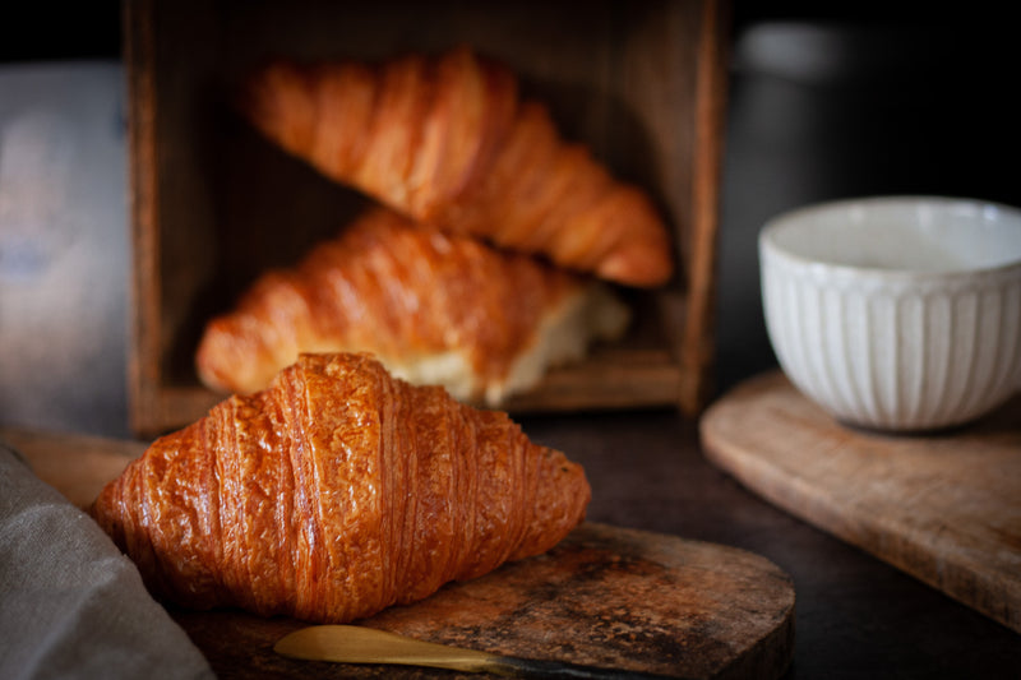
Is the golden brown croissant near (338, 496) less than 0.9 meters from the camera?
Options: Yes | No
Yes
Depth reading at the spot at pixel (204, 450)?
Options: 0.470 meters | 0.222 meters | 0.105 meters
0.470 meters
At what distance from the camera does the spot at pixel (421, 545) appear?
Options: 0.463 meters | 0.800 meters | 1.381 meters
0.463 meters
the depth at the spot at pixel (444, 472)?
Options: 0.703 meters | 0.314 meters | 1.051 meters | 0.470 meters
0.470 meters
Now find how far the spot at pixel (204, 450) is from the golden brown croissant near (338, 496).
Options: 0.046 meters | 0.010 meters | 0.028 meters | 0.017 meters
0.046 meters
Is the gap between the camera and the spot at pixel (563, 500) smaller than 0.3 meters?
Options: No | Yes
No
